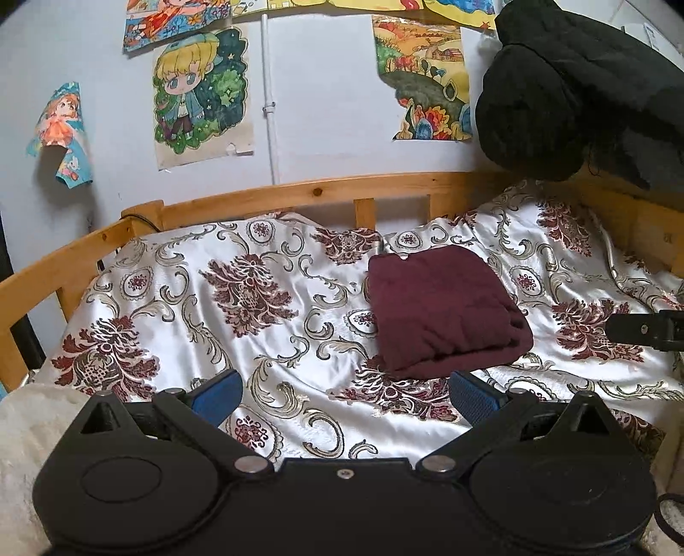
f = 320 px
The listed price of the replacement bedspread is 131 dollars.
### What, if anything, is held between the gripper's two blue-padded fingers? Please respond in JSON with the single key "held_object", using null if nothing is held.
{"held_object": null}

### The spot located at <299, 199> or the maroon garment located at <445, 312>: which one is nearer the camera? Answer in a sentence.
Pretty sure it's the maroon garment.

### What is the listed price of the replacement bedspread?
The listed price of the replacement bedspread is 131 dollars.

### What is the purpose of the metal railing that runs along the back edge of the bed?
The railing along the back edge of the bed appears to be made of wood rather than metal.

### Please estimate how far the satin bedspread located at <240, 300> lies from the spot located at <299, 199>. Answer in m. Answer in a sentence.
I'd say 0.320 m.

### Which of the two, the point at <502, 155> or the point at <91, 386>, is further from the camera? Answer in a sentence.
That's the point at <502, 155>.

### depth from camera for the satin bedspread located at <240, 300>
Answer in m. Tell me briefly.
0.491 m.

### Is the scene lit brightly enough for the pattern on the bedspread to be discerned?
Yes, the scene is sufficiently well lit for the pattern on the bedspread to be clearly discerned.

